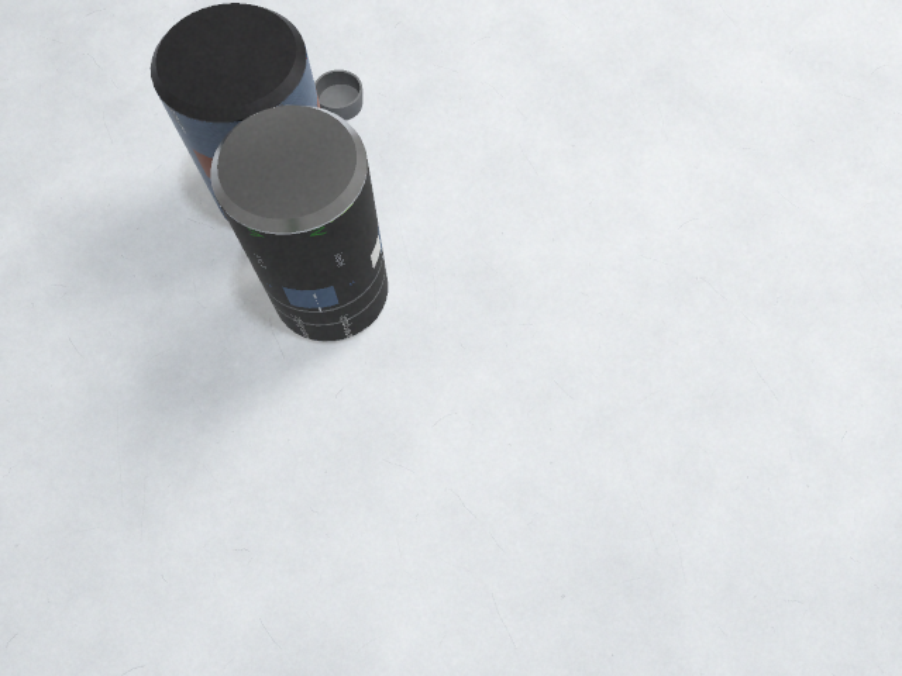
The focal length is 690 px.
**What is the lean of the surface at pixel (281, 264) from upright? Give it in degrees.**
0 degrees

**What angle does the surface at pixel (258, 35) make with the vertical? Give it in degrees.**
90 degrees

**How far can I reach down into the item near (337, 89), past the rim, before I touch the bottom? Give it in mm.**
10 mm

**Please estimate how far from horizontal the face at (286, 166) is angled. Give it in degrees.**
0 degrees

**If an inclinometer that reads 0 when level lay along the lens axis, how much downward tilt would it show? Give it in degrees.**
67 degrees

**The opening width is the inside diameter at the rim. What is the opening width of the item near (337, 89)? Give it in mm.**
29 mm

